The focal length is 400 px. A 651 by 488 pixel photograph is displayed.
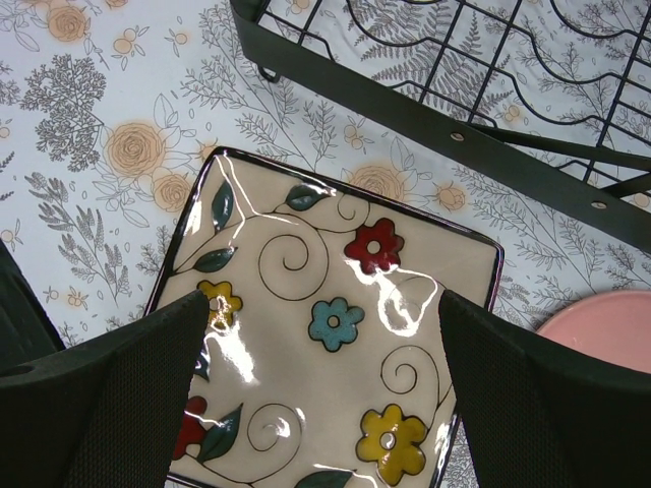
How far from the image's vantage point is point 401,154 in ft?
0.951

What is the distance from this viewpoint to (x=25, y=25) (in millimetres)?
283

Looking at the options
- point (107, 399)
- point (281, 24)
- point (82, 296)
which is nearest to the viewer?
point (107, 399)

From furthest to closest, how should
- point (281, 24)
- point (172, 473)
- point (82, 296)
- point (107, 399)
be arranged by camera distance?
1. point (281, 24)
2. point (82, 296)
3. point (172, 473)
4. point (107, 399)

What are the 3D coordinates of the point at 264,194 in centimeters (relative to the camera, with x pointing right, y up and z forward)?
(-4.1, 3.6, 26.9)

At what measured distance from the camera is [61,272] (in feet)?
0.885

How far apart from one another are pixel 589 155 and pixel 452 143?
7.3 centimetres

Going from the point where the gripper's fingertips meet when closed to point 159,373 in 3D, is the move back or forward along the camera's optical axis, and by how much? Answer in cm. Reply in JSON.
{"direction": "back", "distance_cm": 4.4}

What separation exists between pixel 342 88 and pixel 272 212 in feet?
0.298

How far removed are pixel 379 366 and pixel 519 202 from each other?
0.156 meters

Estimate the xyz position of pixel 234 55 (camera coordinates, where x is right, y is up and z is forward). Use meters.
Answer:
(-0.067, 0.141, 0.290)

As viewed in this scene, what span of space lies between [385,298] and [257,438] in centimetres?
12.3

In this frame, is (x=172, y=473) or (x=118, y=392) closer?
(x=118, y=392)

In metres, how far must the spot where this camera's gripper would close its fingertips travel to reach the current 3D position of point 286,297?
0.122

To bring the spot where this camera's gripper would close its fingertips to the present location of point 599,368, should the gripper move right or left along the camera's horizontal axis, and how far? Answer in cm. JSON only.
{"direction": "right", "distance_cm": 5.4}

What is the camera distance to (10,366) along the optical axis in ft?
0.862

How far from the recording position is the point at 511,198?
11.47 inches

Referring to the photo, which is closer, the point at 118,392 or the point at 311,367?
the point at 118,392

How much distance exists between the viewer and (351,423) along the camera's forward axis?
0.859 feet

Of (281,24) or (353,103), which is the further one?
(281,24)

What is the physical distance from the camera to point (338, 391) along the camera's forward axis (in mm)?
264

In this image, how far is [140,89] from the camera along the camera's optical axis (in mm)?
284

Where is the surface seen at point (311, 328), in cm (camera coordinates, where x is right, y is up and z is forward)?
(-0.9, -5.4, 26.7)

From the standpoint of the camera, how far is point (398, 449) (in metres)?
0.259

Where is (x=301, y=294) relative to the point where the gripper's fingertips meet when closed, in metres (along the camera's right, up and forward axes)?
(-0.015, -0.012, 0.119)

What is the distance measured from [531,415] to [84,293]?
11.00 inches

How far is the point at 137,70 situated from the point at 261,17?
0.098 metres
